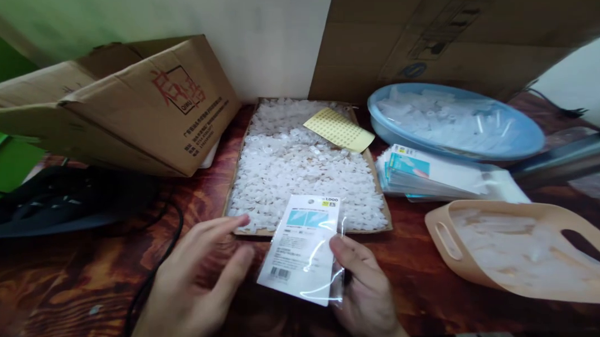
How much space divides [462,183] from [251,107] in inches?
20.93

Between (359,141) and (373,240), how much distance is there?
264mm

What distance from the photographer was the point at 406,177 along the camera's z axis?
32.2 cm

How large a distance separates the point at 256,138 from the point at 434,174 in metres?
0.360

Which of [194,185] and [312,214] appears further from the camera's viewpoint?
[194,185]

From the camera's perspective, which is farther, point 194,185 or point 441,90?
point 441,90

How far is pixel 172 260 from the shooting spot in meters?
0.158

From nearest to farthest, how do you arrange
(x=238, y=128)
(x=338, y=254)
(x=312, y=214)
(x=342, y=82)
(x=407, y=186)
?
(x=338, y=254) → (x=312, y=214) → (x=407, y=186) → (x=238, y=128) → (x=342, y=82)

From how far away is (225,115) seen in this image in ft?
1.228

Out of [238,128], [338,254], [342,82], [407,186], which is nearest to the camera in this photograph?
[338,254]

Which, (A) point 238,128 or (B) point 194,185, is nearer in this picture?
(B) point 194,185

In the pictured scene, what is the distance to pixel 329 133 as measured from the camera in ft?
1.337

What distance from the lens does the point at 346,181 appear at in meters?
0.363

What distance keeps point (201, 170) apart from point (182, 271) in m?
0.269

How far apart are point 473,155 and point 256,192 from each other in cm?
39.5

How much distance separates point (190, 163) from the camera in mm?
289

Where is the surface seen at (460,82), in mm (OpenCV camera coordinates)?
(451, -328, 506)

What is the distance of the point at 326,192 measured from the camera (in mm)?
340

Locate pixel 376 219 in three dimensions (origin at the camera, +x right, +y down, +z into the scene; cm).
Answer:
(12.8, 11.3, 31.8)

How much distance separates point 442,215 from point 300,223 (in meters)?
0.228

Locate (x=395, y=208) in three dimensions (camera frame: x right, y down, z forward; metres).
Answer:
(0.179, 0.099, 0.358)

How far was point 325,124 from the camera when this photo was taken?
1.342 feet

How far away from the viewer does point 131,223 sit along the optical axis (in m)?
0.280
